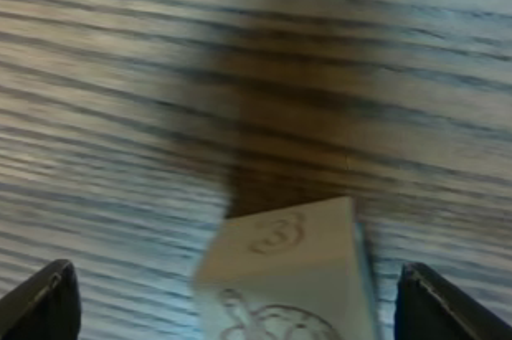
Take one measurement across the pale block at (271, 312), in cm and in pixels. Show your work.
True size ≈ 3.0 cm
Endpoints: (203, 326), (370, 294)
Apparent size = sqrt((370 - 203)^2 + (326 - 294)^2) = 170 px
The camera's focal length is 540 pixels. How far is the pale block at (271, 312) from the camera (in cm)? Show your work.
Distance = focal length * true size / apparent size = 540 * 3.0 / 170 = 9.5 cm
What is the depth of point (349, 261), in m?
0.092
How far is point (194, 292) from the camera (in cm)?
9.5
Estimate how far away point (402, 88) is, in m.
0.113
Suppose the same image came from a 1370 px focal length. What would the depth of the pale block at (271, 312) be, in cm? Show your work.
Distance = focal length * true size / apparent size = 1370 * 3.0 / 170 = 24.2 cm
